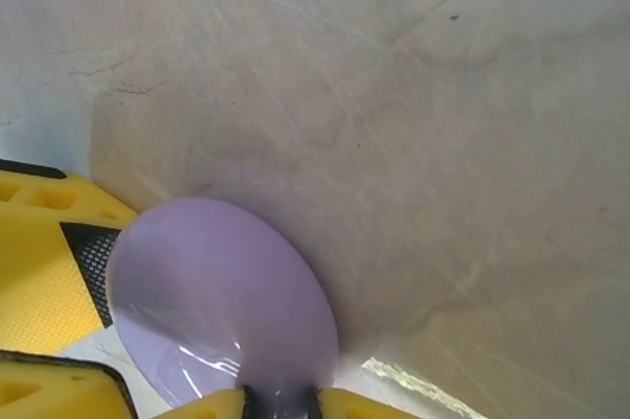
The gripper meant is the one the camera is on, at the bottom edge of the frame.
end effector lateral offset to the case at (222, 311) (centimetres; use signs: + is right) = -1.0
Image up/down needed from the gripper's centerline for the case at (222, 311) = up
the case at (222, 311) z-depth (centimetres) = 8.9
